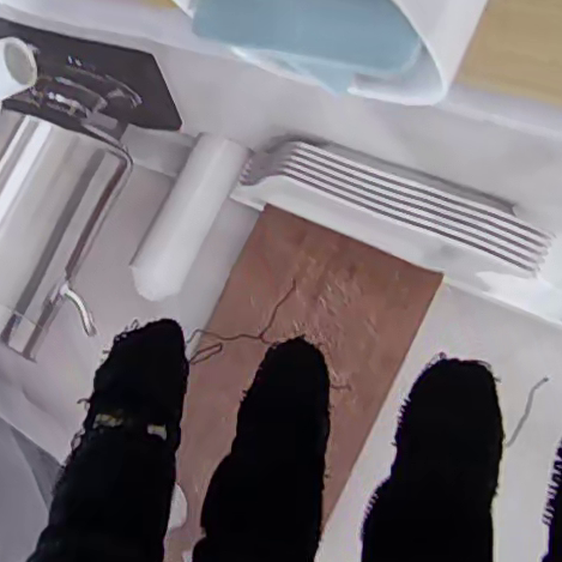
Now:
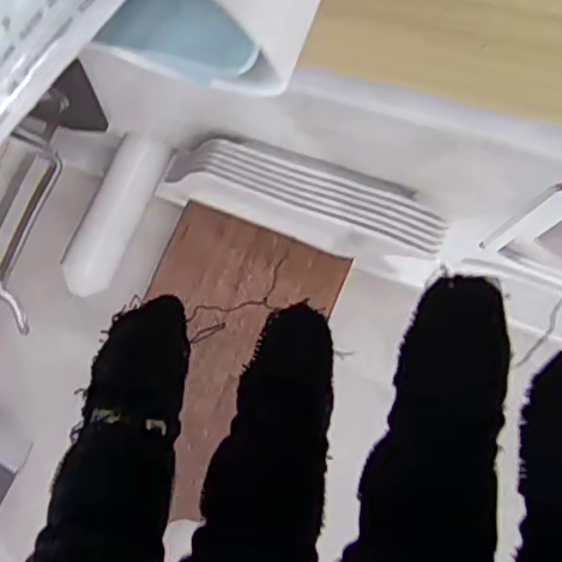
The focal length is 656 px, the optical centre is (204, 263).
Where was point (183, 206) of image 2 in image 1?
[260, 211]
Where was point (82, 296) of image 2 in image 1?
[151, 300]
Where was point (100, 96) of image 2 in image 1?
[173, 94]
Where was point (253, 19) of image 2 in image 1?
[439, 24]
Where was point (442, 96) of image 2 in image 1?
[549, 103]
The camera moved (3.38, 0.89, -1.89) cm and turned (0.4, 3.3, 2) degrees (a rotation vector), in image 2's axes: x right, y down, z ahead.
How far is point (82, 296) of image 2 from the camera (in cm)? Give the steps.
Match in image 1: (151, 300)
Lens distortion: small
Without the rotation = (151, 300) rotated by (-0.4, -3.3, -2) degrees = (114, 307)
Shift in x = 114 − 82 = 32 px
Pixels from centre = 114 − 204 = -90 px
Depth = (focal length × move right − pixels from centre × move ahead) / shift = (656 × 3.38 − (-90) × (-1.89)) / 32 = (2217.28 − 170.1) / 32 = 2047.18 / 32 = 64.0 cm
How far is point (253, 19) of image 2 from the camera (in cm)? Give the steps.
Match in image 1: (439, 24)
Lens distortion: small
Without the rotation = (439, 24) rotated by (-0.4, -3.3, -2) degrees = (389, 26)
Shift in x = 389 − 253 = 136 px
Pixels from centre = 389 − 204 = 185 px
Depth = (focal length × move right − pixels from centre × move ahead) / shift = (656 × 3.38 − 185 × (-1.89)) / 136 = (2217.28 − (-349.65)) / 136 = 2566.93 / 136 = 18.9 cm
